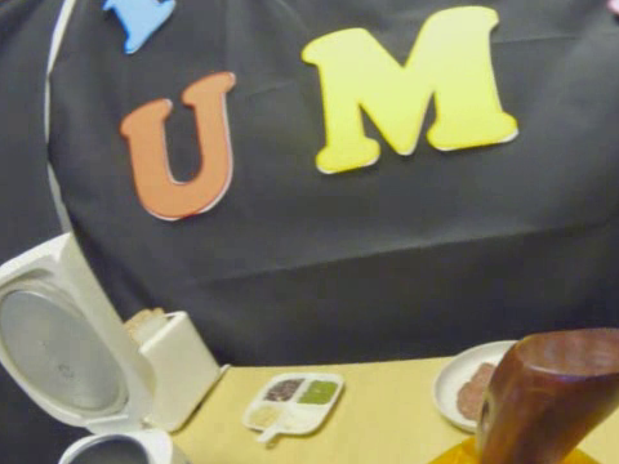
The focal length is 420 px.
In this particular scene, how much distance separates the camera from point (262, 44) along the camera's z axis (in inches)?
31.10

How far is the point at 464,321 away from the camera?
0.72 m

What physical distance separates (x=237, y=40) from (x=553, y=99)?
0.65m

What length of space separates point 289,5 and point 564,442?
91.8 centimetres

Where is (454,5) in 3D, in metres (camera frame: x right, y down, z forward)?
(0.211, -0.494, 0.654)

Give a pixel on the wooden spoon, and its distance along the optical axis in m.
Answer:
[550,402], 0.061 m

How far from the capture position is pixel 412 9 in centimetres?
68.6

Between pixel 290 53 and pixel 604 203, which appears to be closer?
pixel 604 203

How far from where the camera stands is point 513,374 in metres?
0.07

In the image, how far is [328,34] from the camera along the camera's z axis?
75.0cm

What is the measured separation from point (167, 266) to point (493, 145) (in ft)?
2.45

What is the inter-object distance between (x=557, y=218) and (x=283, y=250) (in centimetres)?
52.3

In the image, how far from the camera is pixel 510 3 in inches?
23.97

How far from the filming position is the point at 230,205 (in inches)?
33.73

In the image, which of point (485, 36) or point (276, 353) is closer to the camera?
point (485, 36)

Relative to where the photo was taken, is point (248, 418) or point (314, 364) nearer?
point (248, 418)

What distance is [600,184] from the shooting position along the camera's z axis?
57.3 cm

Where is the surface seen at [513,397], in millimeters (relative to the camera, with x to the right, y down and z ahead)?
(38, 37, 68)
